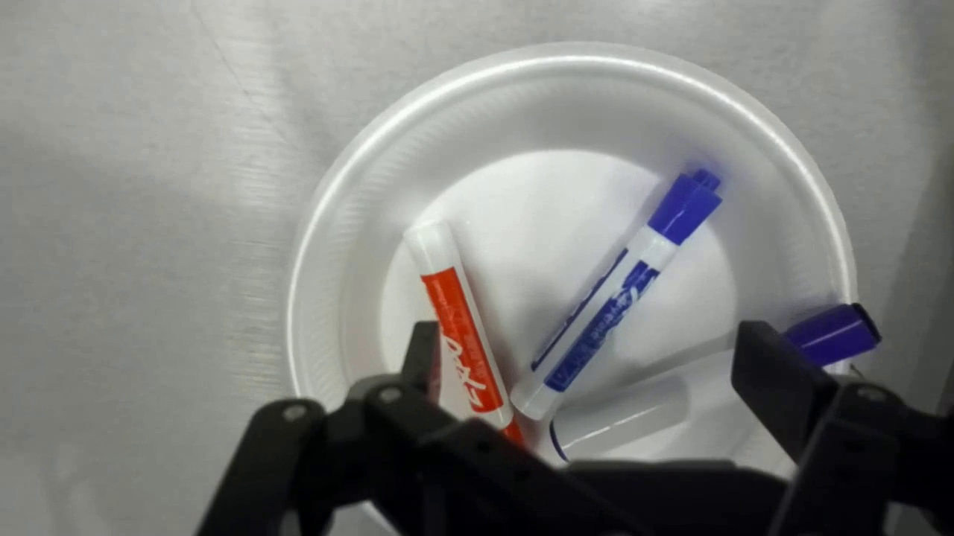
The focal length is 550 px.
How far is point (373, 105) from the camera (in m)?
0.22
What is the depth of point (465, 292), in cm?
21.9
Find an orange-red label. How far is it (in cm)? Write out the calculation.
Position in the image: (445, 291)
Edges: (438, 272), (488, 411)
Size in pixels = sqrt((488 - 438)**2 + (411 - 272)**2) = 148 px
Actual size ~ 6.2 cm
Depth = focal length * actual size / size in pixels = 550 * 6.2 / 148 = 23.0 cm
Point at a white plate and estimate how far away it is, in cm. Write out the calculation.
Position in the image: (531, 150)
Edges: (502, 54), (592, 389)
Size in pixels = sqrt((592 - 502)**2 + (389 - 54)**2) = 347 px
Actual size ~ 14.5 cm
Depth = focal length * actual size / size in pixels = 550 * 14.5 / 347 = 23.0 cm
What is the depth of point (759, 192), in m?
0.21
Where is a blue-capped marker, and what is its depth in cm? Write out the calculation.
Position in the image: (690, 202)
Edges: (521, 411), (712, 174)
Size in pixels = sqrt((712 - 521)**2 + (411 - 174)**2) = 304 px
Actual size ~ 12.0 cm
Depth = focal length * actual size / size in pixels = 550 * 12.0 / 304 = 21.7 cm
